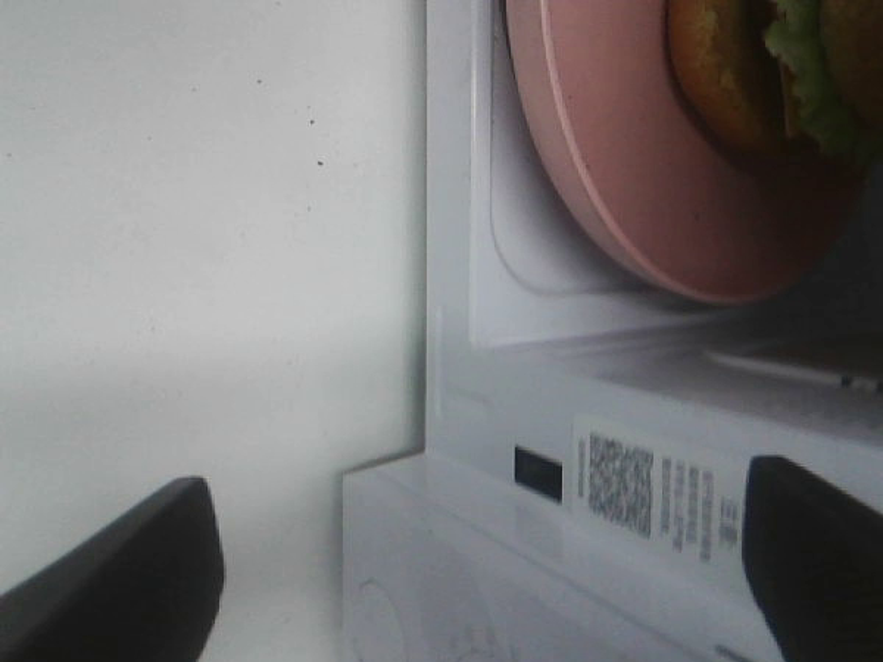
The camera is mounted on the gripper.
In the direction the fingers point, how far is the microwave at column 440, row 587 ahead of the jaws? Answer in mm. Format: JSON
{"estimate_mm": 53}
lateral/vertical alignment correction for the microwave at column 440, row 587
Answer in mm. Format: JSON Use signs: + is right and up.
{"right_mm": -7, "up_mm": -59}
